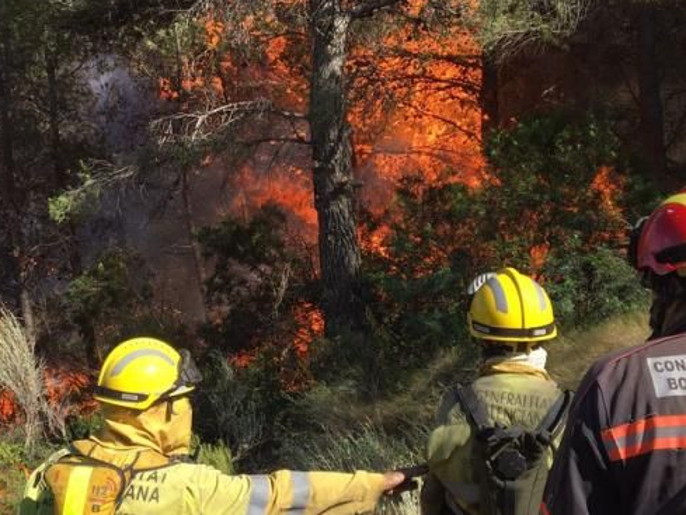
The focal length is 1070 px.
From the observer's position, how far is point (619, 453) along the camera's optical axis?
1.96 metres

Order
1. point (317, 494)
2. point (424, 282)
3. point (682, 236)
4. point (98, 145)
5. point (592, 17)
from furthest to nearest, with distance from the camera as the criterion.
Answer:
point (98, 145)
point (592, 17)
point (424, 282)
point (317, 494)
point (682, 236)

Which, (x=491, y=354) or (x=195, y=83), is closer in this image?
(x=491, y=354)

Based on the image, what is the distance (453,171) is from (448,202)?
243cm

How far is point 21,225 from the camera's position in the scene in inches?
776

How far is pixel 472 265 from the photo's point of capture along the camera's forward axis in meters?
14.4

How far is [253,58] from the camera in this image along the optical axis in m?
15.7

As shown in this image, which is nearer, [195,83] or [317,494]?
[317,494]

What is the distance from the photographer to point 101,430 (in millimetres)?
3060

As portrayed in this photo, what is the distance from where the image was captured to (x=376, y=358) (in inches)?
540

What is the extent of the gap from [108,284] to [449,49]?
24.5 ft

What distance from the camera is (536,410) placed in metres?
3.31

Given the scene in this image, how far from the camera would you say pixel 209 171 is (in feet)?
82.4

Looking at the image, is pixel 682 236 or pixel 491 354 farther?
pixel 491 354

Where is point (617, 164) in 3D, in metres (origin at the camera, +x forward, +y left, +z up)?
(15.44, -3.86, 1.32)

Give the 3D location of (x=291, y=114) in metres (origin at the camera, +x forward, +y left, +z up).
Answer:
(15.08, 0.74, 2.03)

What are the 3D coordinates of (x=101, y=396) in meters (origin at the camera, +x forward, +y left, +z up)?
(2.95, 0.67, -0.39)

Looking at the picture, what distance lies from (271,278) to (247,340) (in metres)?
1.04

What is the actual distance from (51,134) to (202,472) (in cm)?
1884

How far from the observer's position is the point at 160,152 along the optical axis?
13963 millimetres

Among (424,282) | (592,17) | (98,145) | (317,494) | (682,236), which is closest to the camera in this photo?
(682,236)

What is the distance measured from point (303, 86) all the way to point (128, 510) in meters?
19.4

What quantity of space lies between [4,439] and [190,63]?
601 centimetres
